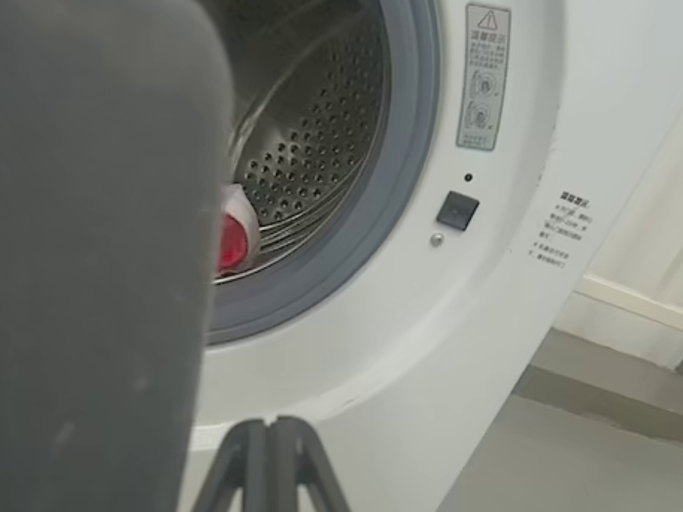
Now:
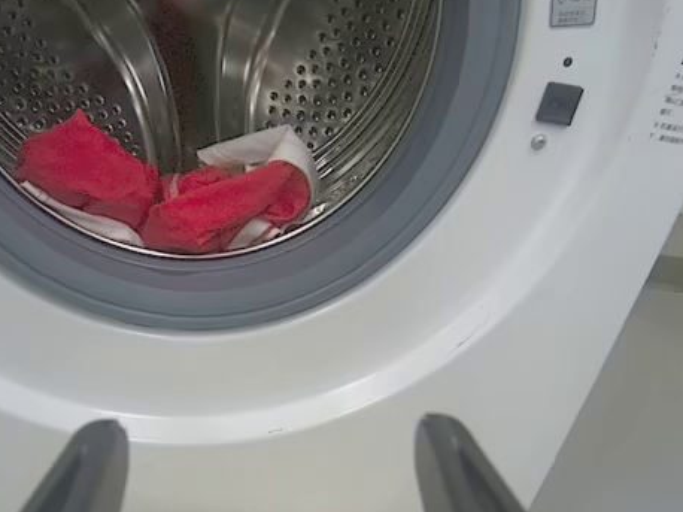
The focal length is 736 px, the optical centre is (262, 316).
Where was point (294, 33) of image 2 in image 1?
[282, 114]
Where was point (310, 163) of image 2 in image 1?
[264, 224]
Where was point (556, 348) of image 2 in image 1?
[433, 425]
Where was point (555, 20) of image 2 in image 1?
[461, 140]
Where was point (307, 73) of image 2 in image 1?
[287, 151]
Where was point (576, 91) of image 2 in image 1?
[472, 203]
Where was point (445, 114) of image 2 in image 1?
[360, 199]
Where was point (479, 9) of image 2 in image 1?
[398, 118]
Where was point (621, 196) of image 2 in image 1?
[501, 299]
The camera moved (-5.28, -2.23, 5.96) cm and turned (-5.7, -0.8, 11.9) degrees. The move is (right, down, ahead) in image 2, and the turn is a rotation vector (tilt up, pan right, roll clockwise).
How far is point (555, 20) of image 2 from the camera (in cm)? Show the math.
Same point in image 1: (461, 140)
Lens distortion: small
Without the rotation = (461, 140) rotated by (5.7, 0.8, -11.9) degrees = (429, 20)
Shift in x = 429 - 555 = -126 px
Pixels from centre = 429 - 262 = 167 px
Depth = (focal length * move right - pixels from centre * move ahead) / shift = (736 * (-5.28) - 167 * 5.96) / (-126) = (-3886.08 - 995.32) / (-126) = -4881.4 / (-126) = 38.7 cm
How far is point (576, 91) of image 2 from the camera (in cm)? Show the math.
Same point in image 1: (472, 203)
Lens distortion: small
Without the rotation = (472, 203) rotated by (5.7, 0.8, -11.9) degrees = (452, 83)
Shift in x = 452 - 576 = -124 px
Pixels from centre = 452 - 262 = 190 px
Depth = (focal length * move right - pixels from centre * move ahead) / shift = (736 * (-5.28) - 190 * 5.96) / (-124) = (-3886.08 - 1132.4) / (-124) = -5018.48 / (-124) = 40.5 cm
